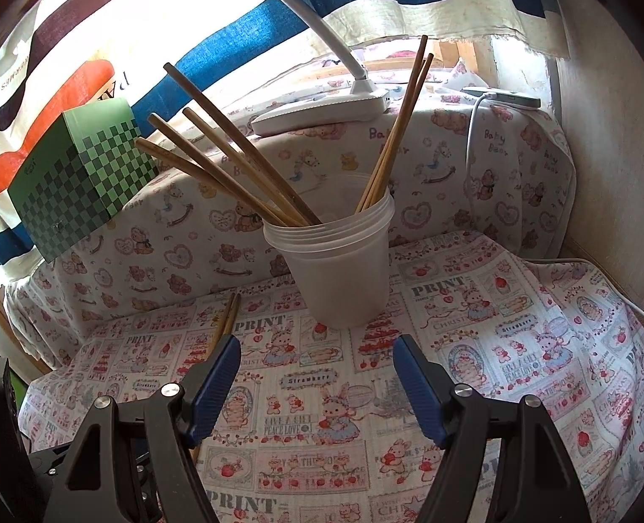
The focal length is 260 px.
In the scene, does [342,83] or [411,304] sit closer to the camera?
[411,304]

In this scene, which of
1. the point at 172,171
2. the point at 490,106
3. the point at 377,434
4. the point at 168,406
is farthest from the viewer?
the point at 172,171

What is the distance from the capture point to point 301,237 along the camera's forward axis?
15.4cm

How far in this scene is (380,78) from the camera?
10.81 inches

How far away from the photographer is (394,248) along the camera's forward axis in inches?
10.84

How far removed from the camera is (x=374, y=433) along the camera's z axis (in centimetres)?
13.5

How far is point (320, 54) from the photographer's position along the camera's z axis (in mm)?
219

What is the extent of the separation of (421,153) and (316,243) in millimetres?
146

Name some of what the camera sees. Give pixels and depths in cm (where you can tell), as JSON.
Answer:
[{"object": "cup", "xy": [339, 272], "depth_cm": 17.2}, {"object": "white desk lamp", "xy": [330, 108], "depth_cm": 18.8}, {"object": "green checkered box", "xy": [82, 184]}]

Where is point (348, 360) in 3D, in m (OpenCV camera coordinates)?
(0.020, 0.075, 0.186)

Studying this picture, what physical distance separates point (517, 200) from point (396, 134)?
18.9 cm

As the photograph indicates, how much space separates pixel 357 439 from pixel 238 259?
210 millimetres

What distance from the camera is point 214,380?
78mm

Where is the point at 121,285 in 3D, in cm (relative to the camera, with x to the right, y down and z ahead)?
(-26.3, 2.9, 26.3)

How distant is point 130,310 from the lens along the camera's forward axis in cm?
29.0

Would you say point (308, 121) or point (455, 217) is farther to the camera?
point (455, 217)

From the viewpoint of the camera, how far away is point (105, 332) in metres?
0.28

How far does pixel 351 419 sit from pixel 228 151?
0.719 ft
